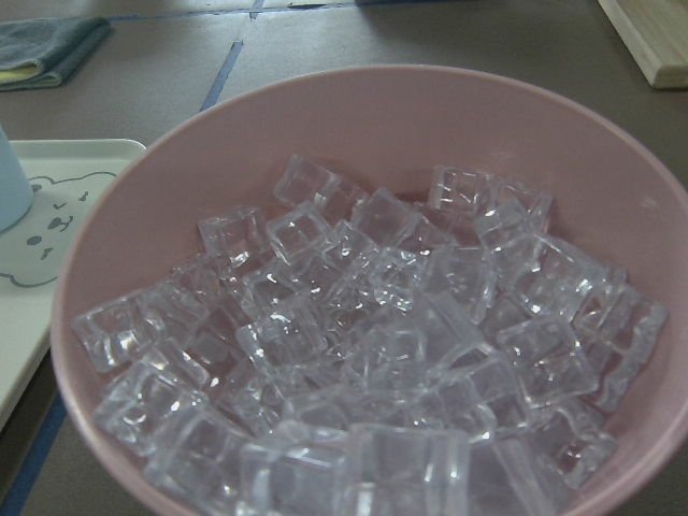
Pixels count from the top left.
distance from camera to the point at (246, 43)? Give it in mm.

480 mm

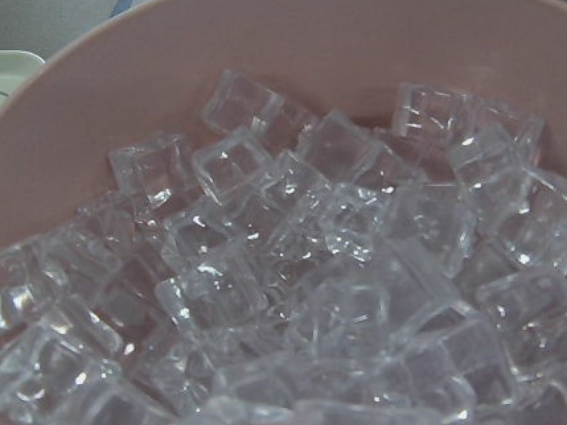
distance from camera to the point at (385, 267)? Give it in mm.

178 mm

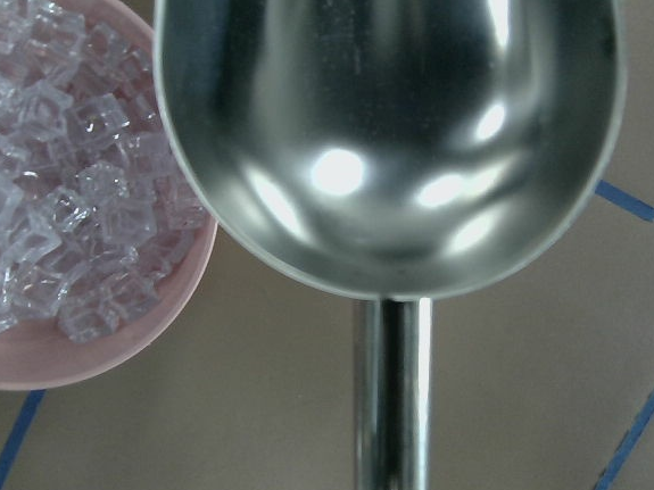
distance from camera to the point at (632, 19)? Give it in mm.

340 mm

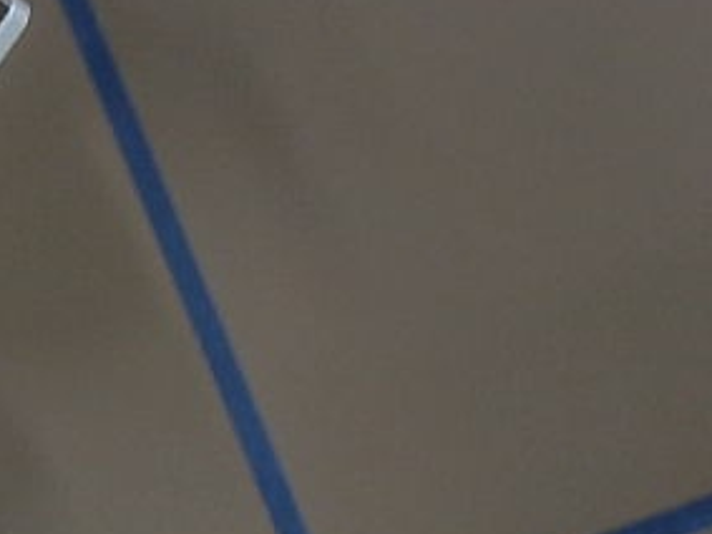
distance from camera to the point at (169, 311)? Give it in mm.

351 mm

